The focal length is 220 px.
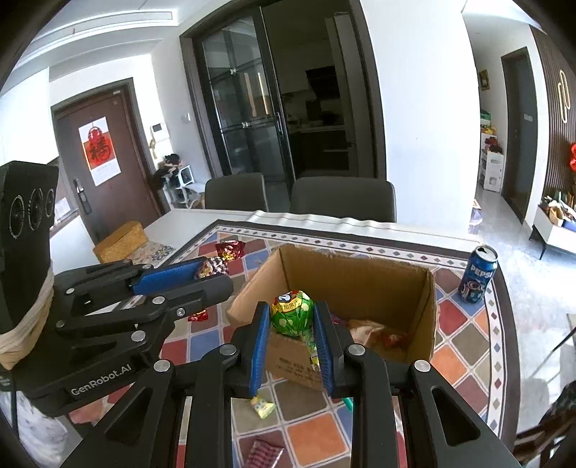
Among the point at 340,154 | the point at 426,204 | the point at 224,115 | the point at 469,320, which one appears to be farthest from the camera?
the point at 340,154

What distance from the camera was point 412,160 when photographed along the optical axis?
42.82 inches

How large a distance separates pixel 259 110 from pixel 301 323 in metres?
1.783

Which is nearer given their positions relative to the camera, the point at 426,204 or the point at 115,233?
the point at 115,233

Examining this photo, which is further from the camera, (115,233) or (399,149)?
(399,149)

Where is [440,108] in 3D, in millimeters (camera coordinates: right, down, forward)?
(808, -759, 823)

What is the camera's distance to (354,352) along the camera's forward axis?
0.075m

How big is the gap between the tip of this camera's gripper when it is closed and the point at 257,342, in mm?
47

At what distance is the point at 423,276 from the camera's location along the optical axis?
0.252 m

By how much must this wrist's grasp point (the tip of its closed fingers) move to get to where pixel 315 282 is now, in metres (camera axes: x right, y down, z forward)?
(0.038, 0.017, 0.221)

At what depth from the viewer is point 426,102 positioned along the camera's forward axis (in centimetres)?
84.4

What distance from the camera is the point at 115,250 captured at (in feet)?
2.359

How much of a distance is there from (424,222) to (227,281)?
1.469 m

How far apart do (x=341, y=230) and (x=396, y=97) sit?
36.57 inches

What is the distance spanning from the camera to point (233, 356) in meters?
0.074

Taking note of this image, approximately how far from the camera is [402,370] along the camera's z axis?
6.8 cm

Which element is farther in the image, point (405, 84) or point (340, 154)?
point (340, 154)

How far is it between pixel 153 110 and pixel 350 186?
227.4 centimetres

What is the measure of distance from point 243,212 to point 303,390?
720mm

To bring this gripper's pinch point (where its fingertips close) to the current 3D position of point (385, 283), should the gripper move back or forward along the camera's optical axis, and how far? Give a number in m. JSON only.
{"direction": "forward", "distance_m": 0.159}

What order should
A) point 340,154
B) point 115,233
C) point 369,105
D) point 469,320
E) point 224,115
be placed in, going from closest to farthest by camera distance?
1. point 469,320
2. point 115,233
3. point 369,105
4. point 224,115
5. point 340,154

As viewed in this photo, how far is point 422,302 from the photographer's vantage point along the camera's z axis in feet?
0.840

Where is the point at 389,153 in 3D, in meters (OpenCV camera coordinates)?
(0.580, -0.556, 1.134)

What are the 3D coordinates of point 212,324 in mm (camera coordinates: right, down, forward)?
(-165, 159, 426)

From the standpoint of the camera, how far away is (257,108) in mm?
1476

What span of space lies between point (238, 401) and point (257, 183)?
84.4 cm

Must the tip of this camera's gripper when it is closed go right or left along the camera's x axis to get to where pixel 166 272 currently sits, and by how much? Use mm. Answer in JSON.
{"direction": "left", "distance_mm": 82}
